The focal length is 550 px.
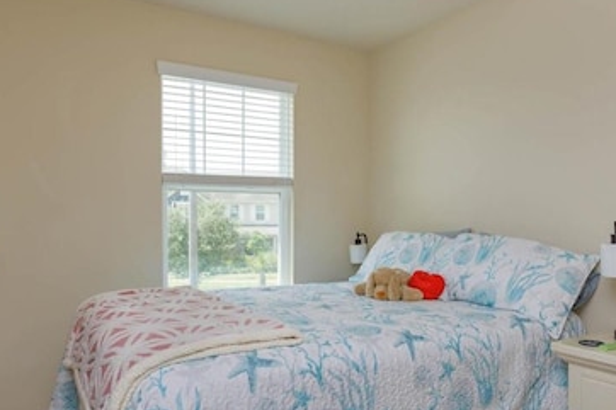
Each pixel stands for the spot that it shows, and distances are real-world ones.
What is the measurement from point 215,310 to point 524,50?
7.14 ft

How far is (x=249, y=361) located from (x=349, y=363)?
0.34 metres

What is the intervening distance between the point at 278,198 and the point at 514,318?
7.06 feet

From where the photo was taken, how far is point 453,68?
357 cm

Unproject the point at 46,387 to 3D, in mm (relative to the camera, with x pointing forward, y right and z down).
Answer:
(3256, -1491, 1054)

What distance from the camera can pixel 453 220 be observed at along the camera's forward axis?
351cm

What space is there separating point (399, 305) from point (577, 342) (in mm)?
838

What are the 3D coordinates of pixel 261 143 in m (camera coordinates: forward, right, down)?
(3.99, -0.32, -0.42)

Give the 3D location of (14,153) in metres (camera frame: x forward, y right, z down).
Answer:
(3.26, -1.60, -0.27)

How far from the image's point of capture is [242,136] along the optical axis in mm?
3917

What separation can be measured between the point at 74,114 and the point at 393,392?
2540mm

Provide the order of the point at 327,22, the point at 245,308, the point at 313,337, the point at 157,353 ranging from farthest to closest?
the point at 327,22 → the point at 245,308 → the point at 313,337 → the point at 157,353

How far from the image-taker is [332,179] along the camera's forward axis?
4.22 meters

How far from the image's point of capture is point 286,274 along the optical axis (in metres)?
4.02

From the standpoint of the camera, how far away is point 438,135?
3.68 metres

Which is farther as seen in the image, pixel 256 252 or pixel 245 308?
pixel 256 252

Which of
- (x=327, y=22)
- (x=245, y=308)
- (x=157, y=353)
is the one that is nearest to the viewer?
(x=157, y=353)

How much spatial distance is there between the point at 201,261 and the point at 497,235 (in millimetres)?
1923

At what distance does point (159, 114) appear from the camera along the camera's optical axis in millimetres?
3625

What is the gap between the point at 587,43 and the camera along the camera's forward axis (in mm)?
2690

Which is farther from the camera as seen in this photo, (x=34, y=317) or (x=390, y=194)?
(x=390, y=194)

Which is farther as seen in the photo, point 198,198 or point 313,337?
point 198,198

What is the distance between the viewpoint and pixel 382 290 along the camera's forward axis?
286 centimetres
